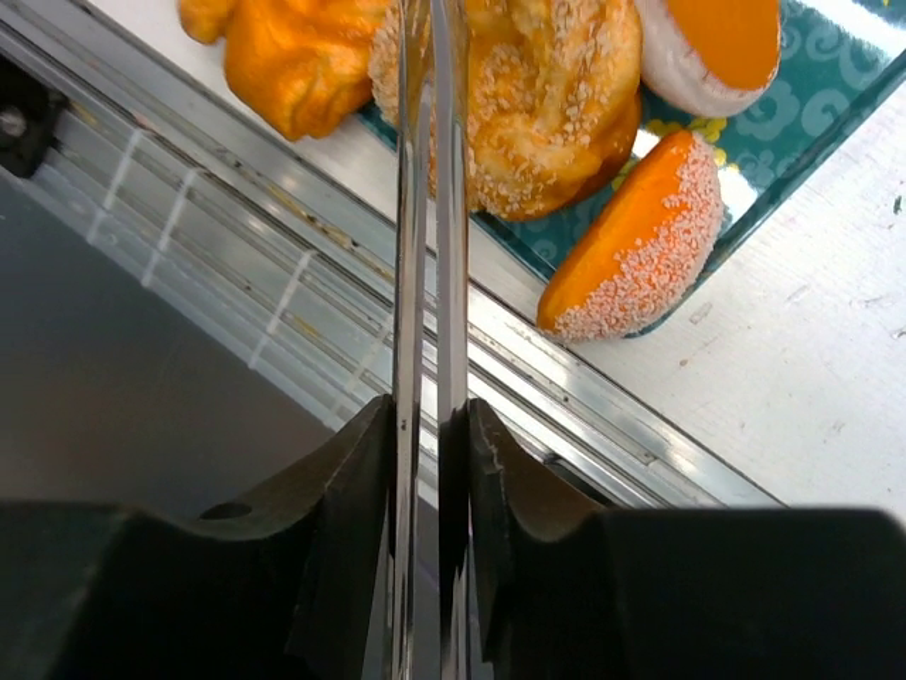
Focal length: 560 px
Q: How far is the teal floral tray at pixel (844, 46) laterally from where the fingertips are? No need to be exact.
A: 19 cm right
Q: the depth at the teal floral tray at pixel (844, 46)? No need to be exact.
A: 26 cm
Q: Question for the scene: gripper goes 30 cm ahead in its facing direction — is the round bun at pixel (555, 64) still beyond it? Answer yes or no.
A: no
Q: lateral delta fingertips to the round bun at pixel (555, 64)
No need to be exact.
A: 5 cm right
